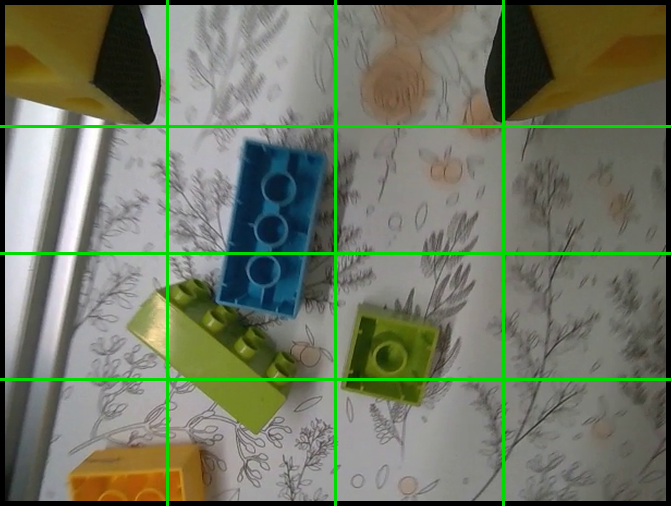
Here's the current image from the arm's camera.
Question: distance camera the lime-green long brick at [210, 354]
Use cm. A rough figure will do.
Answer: About 16 centimetres

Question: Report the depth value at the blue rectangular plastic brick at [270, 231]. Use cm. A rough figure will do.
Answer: About 16 centimetres

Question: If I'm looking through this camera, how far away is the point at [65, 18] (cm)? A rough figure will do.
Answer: About 6 centimetres

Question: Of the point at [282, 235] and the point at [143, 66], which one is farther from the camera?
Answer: The point at [282, 235]

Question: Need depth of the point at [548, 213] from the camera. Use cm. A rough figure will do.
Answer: About 18 centimetres

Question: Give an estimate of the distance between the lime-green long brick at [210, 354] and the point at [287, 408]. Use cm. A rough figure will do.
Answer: About 5 centimetres

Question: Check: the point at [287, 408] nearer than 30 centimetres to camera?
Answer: Yes

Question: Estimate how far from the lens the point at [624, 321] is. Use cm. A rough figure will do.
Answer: About 18 centimetres

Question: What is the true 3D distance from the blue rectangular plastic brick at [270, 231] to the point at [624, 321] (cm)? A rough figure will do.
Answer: About 16 centimetres

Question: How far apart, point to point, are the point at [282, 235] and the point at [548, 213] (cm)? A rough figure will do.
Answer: About 11 centimetres

